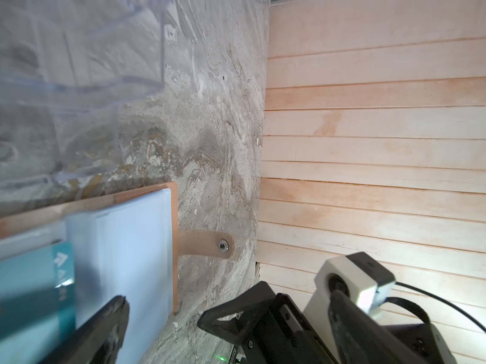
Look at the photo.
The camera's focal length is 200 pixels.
best vertical move in the frame to get away from the teal card near (14, 283): down
In the frame, the holder near (137, 239) relative to the teal card near (14, 283) is on the right.
the teal card near (14, 283) is the destination; in depth from the camera, the holder near (137, 239) goes closer
